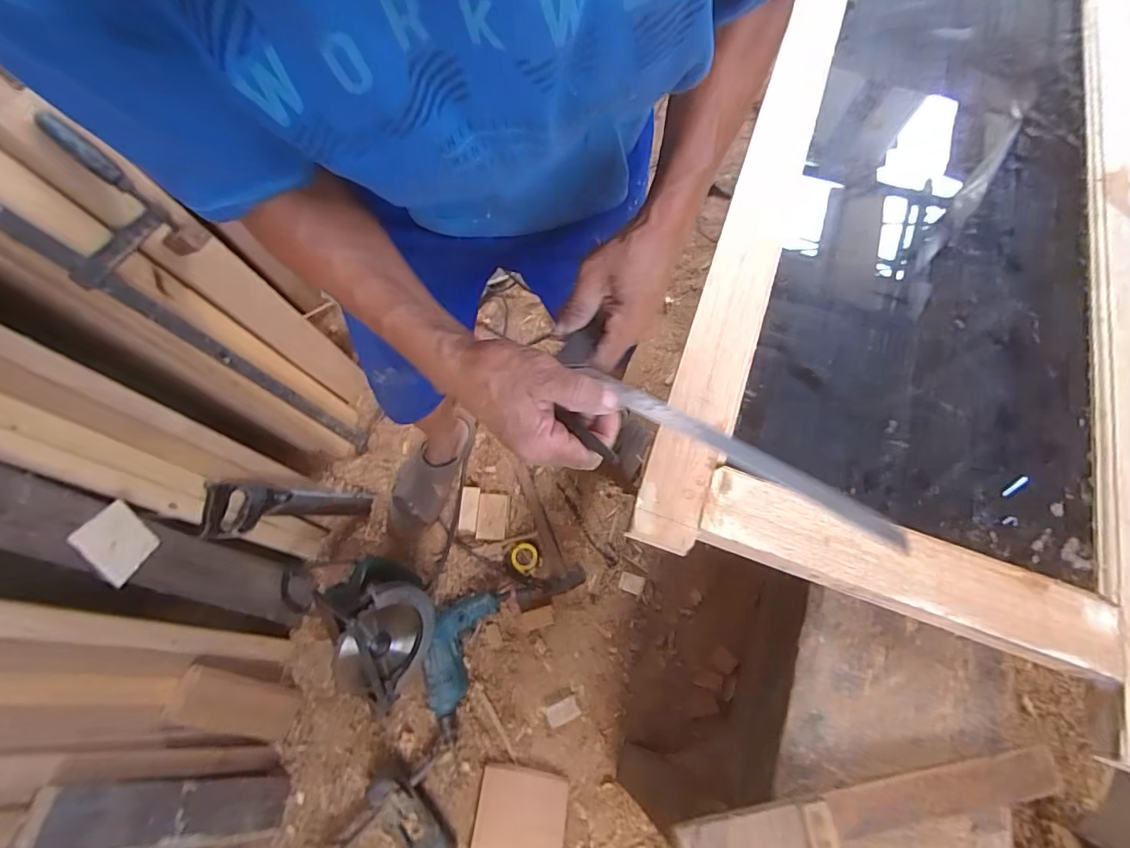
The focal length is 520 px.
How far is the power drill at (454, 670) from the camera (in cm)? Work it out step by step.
Opposite edges: (494, 592), (439, 729)
Physical span ≈ 28.3 cm
Span in the image = √((494 - 439)² + (729 - 592)²) = 148 px
Distance from the camera = focal length × physical span / span in the image = 520 × 28.3 / 148 = 99.4 cm
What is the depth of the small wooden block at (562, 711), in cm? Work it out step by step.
Opposite edges: (545, 720), (578, 704)
Physical span ≈ 6.9 cm
Span in the image = √((578 - 545)² + (720 - 704)²) = 37 px
Distance from the camera = focal length × physical span / span in the image = 520 × 6.9 / 37 = 97.0 cm
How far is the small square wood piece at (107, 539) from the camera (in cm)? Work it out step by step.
Opposite edges: (90, 518), (140, 568)
Physical span ≈ 10.0 cm
Span in the image = √((140 - 90)² + (568 - 518)²) = 71 px
Distance from the camera = focal length × physical span / span in the image = 520 × 10.0 / 71 = 73.2 cm
